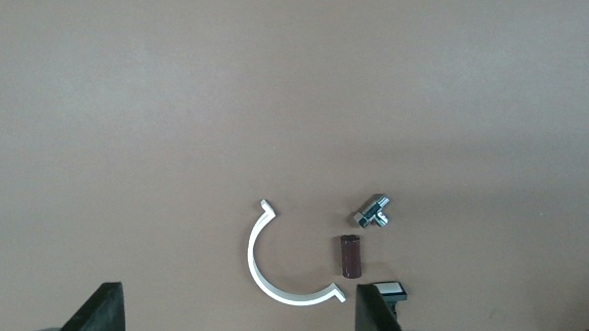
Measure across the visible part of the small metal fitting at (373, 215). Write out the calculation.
Actual size ≈ 5.5 cm
Opposite edges: (363, 226), (389, 200)
Size in the image = √((389 - 363)² + (226 - 200)²) = 37 px
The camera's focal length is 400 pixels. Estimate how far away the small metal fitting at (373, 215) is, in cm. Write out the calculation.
Depth = focal length · actual size / size in the image = 400 · 5.5 / 37 = 59.5 cm
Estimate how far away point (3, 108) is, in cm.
60.9
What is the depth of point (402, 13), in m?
0.583
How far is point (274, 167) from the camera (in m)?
0.612
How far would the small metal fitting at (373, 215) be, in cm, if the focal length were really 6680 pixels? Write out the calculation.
Depth = focal length · actual size / size in the image = 6680 · 5.5 / 37 = 993.0 cm
